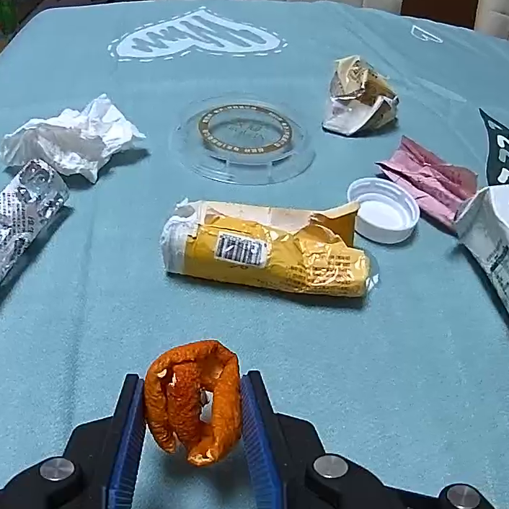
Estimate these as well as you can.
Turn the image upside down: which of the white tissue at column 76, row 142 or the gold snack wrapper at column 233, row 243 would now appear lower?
the white tissue
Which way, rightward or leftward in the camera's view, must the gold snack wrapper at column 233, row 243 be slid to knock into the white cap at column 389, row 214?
rightward
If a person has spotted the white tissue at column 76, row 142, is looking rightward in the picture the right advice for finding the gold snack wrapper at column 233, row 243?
yes
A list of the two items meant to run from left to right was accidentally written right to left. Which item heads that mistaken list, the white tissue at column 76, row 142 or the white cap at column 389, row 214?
the white cap
